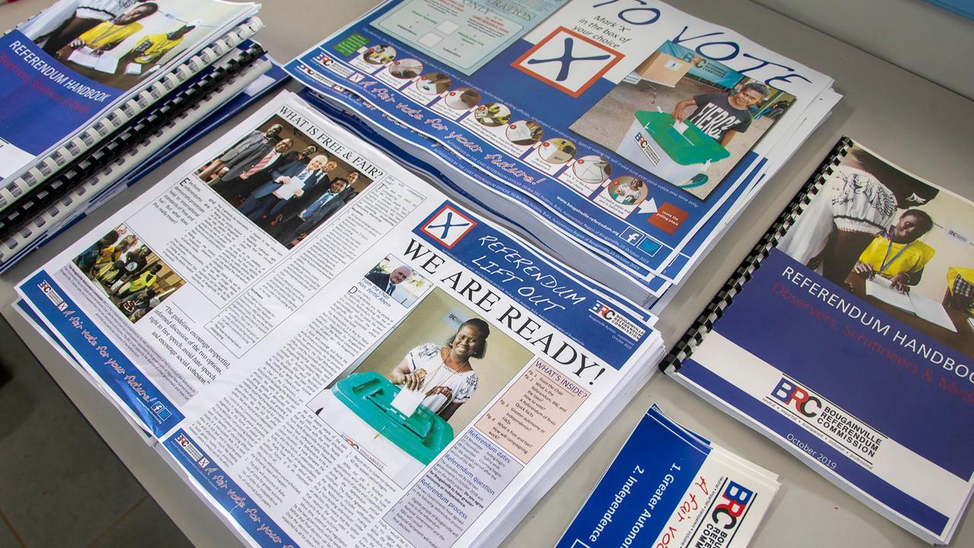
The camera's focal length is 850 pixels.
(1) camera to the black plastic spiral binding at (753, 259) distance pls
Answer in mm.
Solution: 716 mm
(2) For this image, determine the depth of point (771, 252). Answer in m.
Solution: 0.721 m
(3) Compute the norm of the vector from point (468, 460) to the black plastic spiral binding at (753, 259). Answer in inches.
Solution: 11.6 in
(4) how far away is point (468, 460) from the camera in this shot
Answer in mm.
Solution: 635 mm
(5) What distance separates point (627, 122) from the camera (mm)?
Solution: 783 mm
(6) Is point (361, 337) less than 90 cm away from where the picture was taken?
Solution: yes
